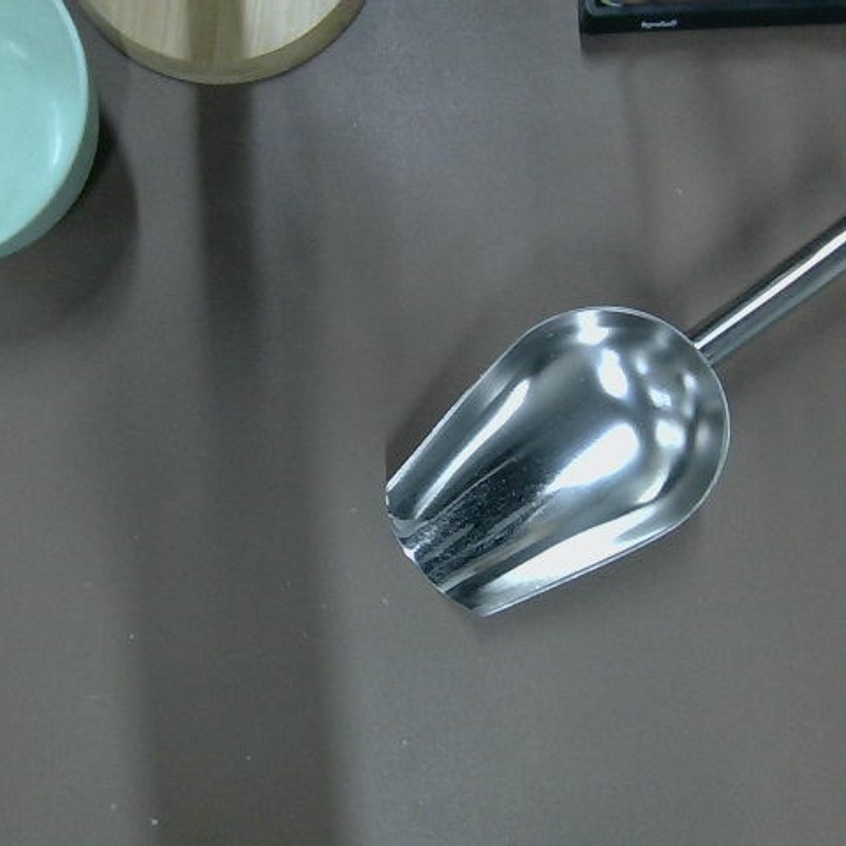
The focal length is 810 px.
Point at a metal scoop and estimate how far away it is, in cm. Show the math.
Location: (584, 448)
Edges: (622, 309), (711, 488)
Apparent size = sqrt((711 - 622)**2 + (488 - 309)**2) = 200 px
Physical size ~ 7.9 cm
Depth = focal length * physical size / apparent size = 810 * 7.9 / 200 = 32.0 cm
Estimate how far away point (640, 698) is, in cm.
35.9
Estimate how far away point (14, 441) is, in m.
0.369
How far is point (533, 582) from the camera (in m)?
0.346
